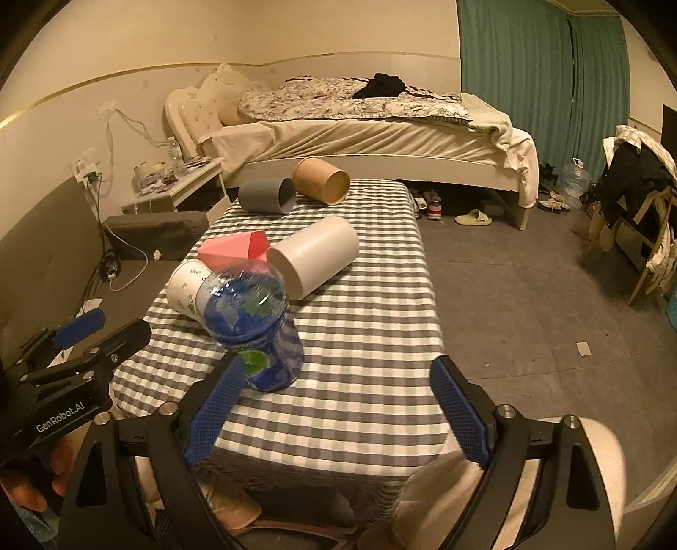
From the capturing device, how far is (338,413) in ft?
0.68

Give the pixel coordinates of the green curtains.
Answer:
[536,66]

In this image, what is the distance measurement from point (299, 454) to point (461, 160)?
1.38 m

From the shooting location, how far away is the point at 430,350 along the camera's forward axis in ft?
0.80

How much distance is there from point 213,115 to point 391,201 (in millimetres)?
1593

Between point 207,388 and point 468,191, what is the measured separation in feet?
6.30

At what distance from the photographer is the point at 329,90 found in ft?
4.82

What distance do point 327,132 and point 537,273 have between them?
4.159ft

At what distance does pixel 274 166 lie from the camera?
1277 mm

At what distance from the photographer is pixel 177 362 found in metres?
0.25

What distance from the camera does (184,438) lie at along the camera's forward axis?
0.06 metres

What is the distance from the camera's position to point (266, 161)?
1262mm

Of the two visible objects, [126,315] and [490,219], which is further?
[490,219]

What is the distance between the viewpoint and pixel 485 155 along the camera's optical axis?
1.07m

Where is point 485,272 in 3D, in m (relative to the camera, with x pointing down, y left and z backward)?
(-0.055, -0.673, -1.057)

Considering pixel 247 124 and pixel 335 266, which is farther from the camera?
pixel 247 124

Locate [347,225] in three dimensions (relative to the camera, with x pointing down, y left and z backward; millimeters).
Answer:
(-72, -11, -313)

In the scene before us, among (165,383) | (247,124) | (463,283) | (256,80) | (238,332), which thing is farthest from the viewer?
(256,80)
